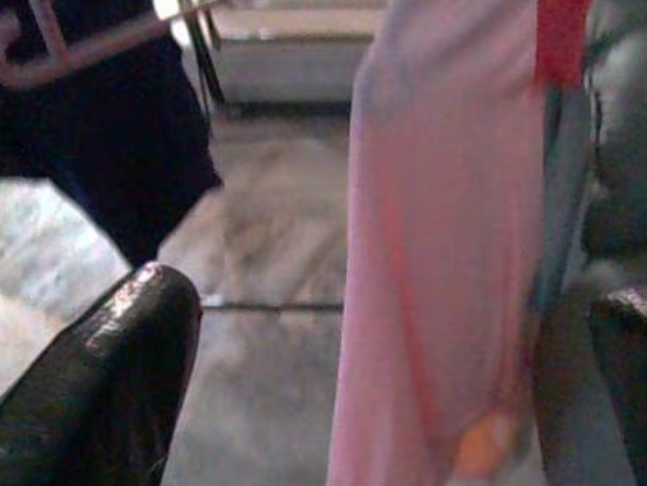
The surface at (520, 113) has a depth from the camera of 0.422 metres.
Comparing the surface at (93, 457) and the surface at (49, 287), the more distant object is the surface at (49, 287).
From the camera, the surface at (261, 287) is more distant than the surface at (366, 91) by 0.847 metres.
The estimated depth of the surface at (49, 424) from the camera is 0.062 metres.
